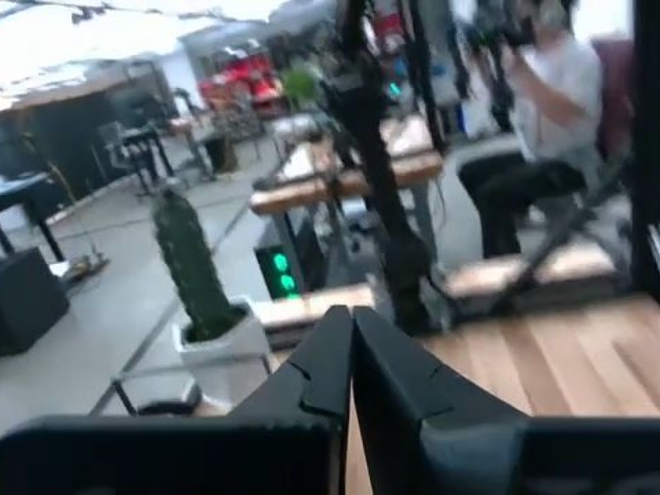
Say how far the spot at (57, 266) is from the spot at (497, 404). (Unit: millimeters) 4812mm
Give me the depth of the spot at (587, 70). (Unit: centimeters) 189.2cm
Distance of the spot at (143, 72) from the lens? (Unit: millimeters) 5161mm
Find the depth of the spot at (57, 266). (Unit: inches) 161.6in
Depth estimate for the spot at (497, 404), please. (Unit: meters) 0.061m
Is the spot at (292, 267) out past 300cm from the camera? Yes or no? no
